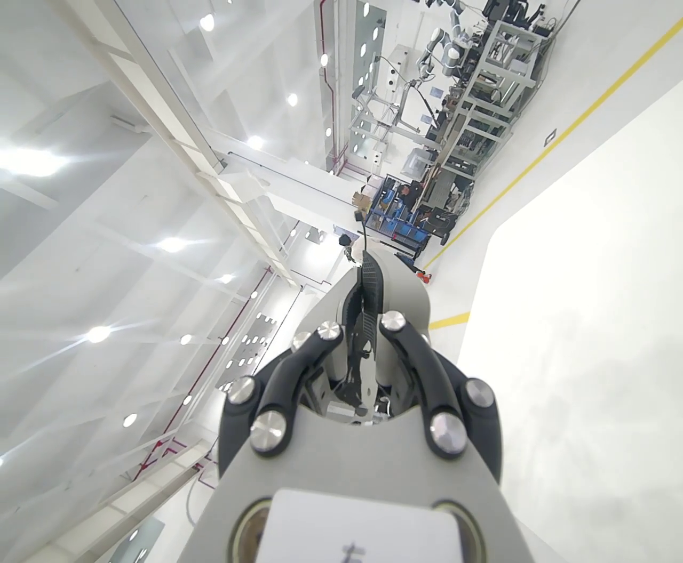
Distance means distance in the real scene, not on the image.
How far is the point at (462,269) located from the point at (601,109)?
Around 166cm.
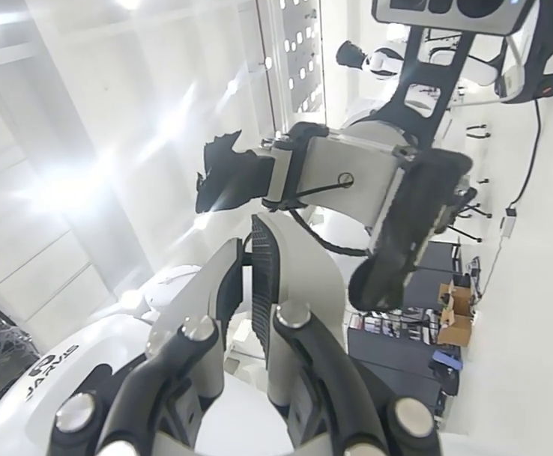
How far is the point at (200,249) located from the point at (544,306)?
Around 490cm.
